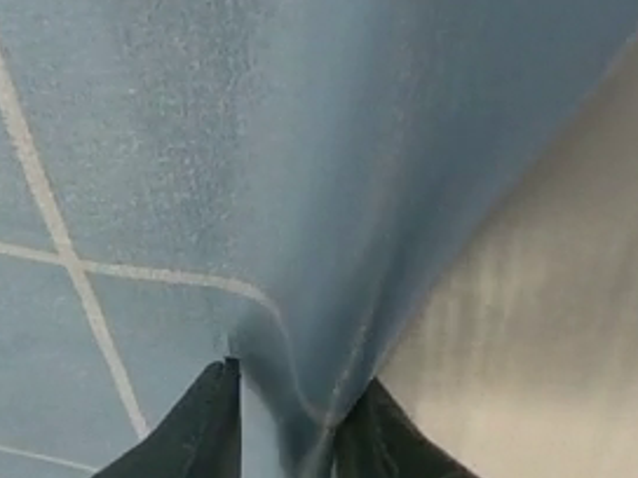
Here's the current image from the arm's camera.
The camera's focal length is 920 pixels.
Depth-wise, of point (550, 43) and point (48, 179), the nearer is point (550, 43).
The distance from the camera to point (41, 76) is 109 millimeters.
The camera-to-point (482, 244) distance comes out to 116 millimeters.
